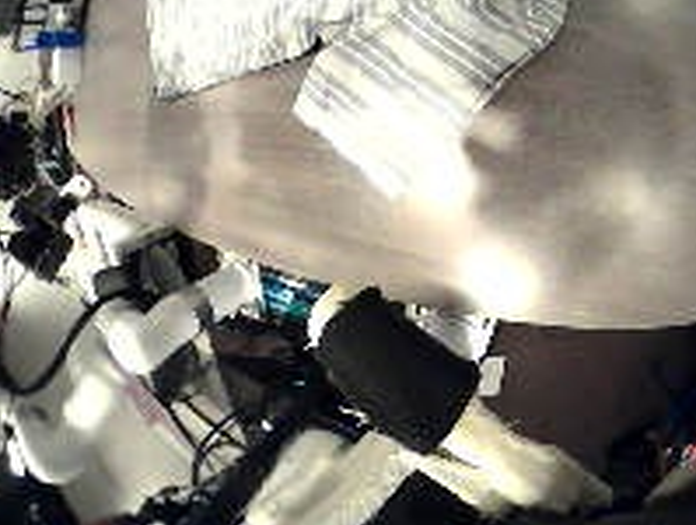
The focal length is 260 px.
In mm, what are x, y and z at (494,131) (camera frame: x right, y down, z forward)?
(143, -118, 213)

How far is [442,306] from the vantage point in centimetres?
31.9

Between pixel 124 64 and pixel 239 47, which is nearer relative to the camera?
pixel 239 47

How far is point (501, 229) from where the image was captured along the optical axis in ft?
0.83

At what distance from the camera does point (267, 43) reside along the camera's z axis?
23.7 cm

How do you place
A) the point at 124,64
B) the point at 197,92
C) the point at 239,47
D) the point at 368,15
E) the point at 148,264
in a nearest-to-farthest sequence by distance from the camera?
the point at 368,15 → the point at 239,47 → the point at 197,92 → the point at 124,64 → the point at 148,264

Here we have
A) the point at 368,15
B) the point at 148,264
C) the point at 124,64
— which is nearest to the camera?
the point at 368,15

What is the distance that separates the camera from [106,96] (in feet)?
1.56

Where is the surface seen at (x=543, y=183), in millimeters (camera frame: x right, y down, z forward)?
(192, -67, 215)

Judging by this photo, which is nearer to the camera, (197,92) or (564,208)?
(564,208)

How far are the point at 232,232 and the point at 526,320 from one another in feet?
1.48

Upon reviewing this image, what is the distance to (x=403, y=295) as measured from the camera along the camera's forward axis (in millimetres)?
335

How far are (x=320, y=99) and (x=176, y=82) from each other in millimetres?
301

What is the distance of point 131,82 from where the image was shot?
398 millimetres

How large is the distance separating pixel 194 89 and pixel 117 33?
496 mm

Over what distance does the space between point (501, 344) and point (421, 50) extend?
1.32 m

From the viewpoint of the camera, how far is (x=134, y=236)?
4.835ft

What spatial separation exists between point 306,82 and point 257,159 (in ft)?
0.45

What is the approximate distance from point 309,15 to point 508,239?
12.74 inches

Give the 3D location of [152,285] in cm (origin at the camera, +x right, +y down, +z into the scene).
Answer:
(-131.4, 20.5, 151.8)

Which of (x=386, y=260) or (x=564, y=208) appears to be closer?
(x=564, y=208)

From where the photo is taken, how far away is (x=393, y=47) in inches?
7.86

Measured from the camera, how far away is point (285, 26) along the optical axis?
8.62 inches
